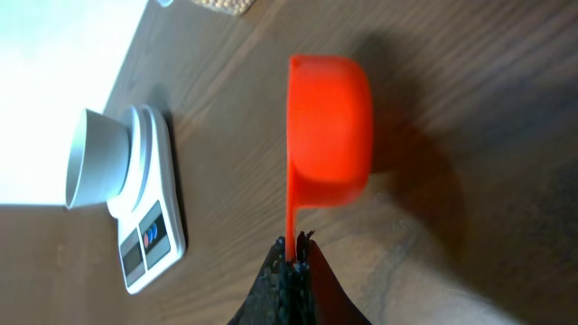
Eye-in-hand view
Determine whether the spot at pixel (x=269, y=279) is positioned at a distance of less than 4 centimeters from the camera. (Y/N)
N
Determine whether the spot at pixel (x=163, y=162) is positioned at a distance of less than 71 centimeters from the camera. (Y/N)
Y
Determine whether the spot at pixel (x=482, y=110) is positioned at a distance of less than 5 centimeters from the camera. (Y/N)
N
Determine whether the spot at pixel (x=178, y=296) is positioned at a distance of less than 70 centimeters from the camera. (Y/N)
Y
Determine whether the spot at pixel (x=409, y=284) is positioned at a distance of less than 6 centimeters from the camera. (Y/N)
N
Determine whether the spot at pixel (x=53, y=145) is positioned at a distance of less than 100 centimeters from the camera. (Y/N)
Y
